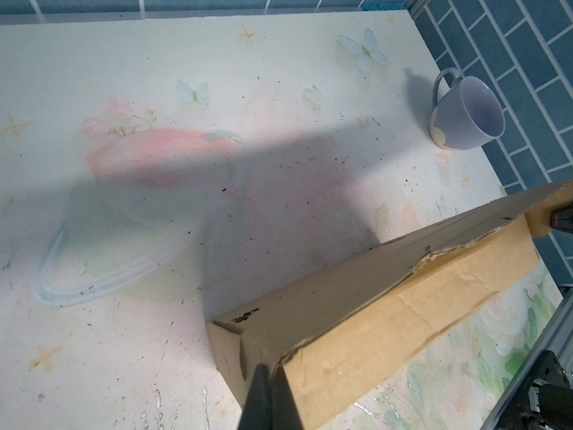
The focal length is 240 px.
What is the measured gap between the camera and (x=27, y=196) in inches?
8.76

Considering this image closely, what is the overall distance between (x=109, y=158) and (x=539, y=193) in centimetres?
42.2

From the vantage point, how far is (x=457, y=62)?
657mm

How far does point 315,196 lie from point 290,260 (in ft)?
0.335

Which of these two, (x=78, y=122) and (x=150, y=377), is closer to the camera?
(x=150, y=377)

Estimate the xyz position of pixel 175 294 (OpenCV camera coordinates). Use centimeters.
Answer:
(-12.3, 8.2, 25.1)

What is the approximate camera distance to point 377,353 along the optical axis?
0.138m

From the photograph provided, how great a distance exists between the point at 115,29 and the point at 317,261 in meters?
0.394

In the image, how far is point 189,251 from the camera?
27.1 cm

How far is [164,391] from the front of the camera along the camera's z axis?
8.71 inches

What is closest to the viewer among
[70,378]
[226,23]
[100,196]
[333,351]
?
[333,351]

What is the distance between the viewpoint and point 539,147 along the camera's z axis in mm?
586

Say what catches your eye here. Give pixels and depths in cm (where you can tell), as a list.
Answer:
- pale blue mug (468,111)
- box (379,323): 14.0 cm

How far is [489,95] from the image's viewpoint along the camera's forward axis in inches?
20.21

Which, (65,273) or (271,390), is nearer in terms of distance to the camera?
(271,390)

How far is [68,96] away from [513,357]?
2.545 feet

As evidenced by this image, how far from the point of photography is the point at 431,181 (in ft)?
1.615

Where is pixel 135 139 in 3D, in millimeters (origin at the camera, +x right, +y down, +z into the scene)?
(-184, -84, 283)
